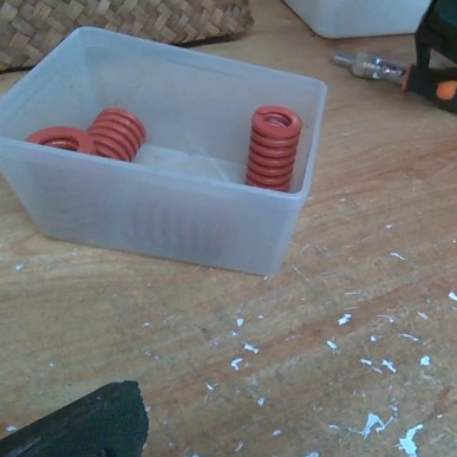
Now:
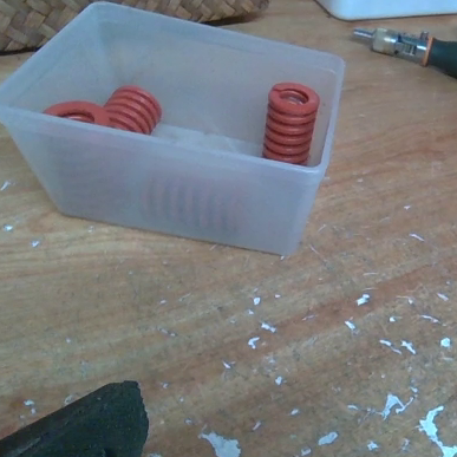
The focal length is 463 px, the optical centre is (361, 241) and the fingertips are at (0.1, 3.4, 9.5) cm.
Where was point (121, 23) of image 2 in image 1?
[106, 47]
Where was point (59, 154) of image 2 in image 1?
[43, 180]
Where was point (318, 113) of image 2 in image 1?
[300, 136]
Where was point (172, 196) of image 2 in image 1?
[156, 221]
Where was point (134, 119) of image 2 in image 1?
[119, 141]
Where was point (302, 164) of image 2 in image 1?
[285, 189]
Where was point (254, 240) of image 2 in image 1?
[237, 262]
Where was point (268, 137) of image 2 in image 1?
[252, 159]
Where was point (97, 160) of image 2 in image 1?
[81, 186]
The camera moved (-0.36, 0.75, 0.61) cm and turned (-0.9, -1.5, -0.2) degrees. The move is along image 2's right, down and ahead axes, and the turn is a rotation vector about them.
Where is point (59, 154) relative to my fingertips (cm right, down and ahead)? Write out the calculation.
Same point in image 1: (43, 180)
Lens distortion: small
Without the rotation = (43, 180) rotated by (0.9, 1.5, 0.2) degrees = (60, 173)
Parallax in y = 173 - 154 = 19 px
Pixels from centre = 173 - 241 = -68 px
Depth = (focal length * move down - pixels from centre * move ahead) / parallax = (463 * 0.75 - (-68) * 0.61) / 19 = (347.25 - (-41.48)) / 19 = 388.73 / 19 = 20.5 cm
Right of the camera ~ -13.6 cm
Down from the camera ~ -3.9 cm
Offset = (right, down, depth) - fingertips = (-13.6, -3.9, 20.5) - (0.1, 3.4, 9.5) = (-13.7, -7.3, 11.0) cm
Between the fingers? no
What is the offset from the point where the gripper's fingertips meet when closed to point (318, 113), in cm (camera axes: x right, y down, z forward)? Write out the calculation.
Same point in image 1: (300, 136)
Lens distortion: small
Without the rotation = (300, 136) rotated by (0.9, 1.5, 0.2) degrees = (312, 128)
Parallax in y = 128 - 113 = 15 px
Pixels from centre = 128 - 241 = -113 px
Depth = (focal length * move down - pixels from centre * move ahead) / parallax = (463 * 0.75 - (-113) * 0.61) / 15 = (347.25 - (-68.93)) / 15 = 416.18 / 15 = 27.7 cm
Right of the camera = (x - centre x) * depth / focal length = (318 - 361) * 27.7 / 463 = -2.6 cm
Down from the camera = (y - centre y) * depth / focal length = (113 - 241) * 27.7 / 463 = -7.7 cm
Offset = (right, down, depth) - fingertips = (-2.6, -7.7, 27.7) - (0.1, 3.4, 9.5) = (-2.7, -11.1, 18.2) cm
Between the fingers? no
